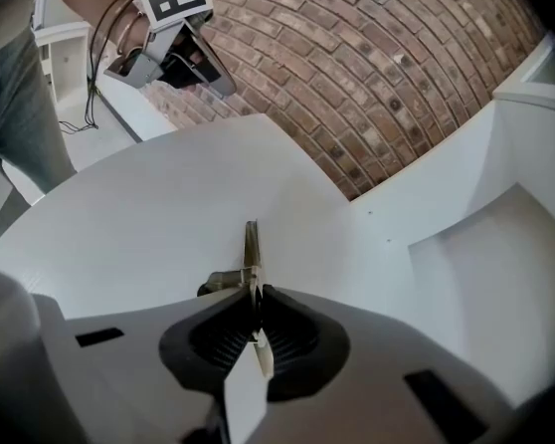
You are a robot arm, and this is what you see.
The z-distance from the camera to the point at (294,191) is 27.5 centimeters.
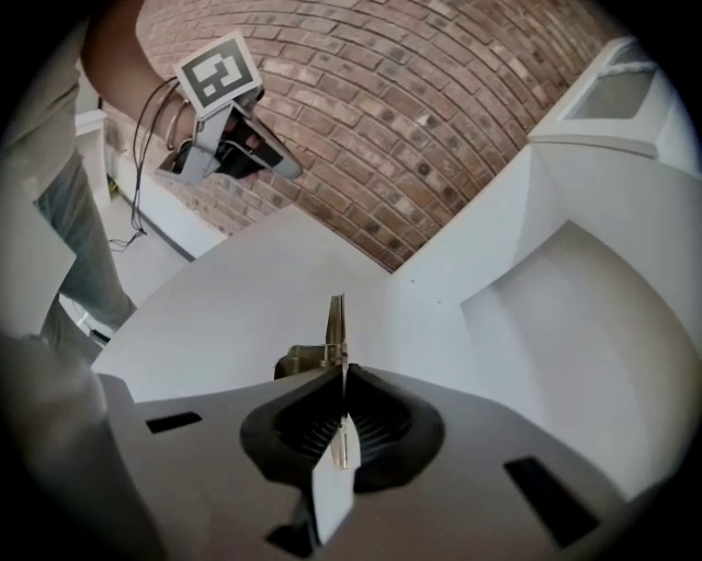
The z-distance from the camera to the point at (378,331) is 31.9 centimeters.
